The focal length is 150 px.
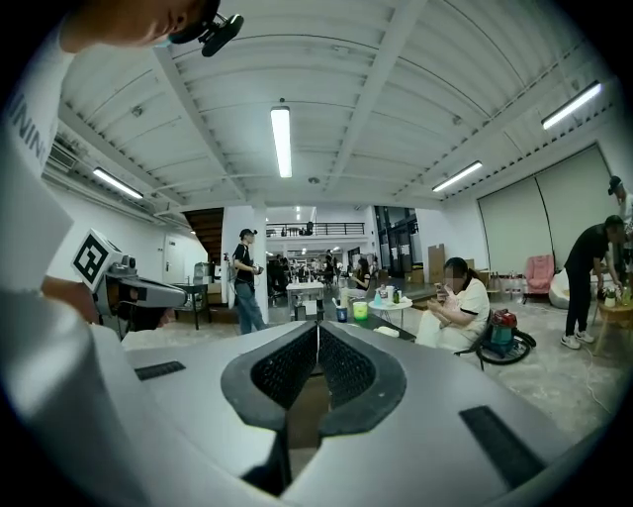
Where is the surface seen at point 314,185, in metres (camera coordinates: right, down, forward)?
(-0.092, -1.393, 3.140)

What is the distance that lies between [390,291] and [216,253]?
5.126 m

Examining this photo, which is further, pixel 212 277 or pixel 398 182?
pixel 212 277

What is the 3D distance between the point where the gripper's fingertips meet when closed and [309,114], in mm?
2100

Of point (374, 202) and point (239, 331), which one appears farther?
point (374, 202)

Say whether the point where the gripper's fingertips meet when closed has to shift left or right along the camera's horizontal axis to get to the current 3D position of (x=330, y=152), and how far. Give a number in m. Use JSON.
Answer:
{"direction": "right", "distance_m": 0.204}

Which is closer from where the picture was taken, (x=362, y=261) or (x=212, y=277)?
(x=362, y=261)

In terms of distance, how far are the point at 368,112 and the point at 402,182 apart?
2.015m

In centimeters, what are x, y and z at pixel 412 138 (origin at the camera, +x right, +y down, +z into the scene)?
(139.0, -163.3, 169.2)

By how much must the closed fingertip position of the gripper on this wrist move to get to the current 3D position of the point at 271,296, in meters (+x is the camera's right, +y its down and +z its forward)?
(-1.193, 1.160, 3.565)

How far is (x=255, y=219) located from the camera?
3032mm

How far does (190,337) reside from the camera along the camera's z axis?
73.36 inches

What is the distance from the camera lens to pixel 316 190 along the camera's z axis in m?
3.273

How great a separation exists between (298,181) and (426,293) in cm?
419.0

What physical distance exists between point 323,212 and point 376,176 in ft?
8.478

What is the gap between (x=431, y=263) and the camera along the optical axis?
13.811 feet

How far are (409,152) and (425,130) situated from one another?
526 millimetres

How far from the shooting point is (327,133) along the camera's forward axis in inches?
68.08

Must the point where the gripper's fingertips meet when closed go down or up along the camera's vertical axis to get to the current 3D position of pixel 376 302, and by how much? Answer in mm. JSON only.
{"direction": "down", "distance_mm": 543}

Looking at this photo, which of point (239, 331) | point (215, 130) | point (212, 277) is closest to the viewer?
point (215, 130)

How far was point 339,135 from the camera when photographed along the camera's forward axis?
5.797 feet

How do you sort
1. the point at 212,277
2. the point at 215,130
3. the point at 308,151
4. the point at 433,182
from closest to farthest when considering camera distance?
the point at 215,130 < the point at 308,151 < the point at 433,182 < the point at 212,277

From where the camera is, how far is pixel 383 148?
1.979 metres

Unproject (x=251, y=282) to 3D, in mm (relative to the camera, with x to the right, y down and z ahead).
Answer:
(-1013, 508, 2152)

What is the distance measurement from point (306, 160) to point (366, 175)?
1109 mm

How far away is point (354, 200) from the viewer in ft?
11.069

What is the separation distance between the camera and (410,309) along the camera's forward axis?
2.982 m
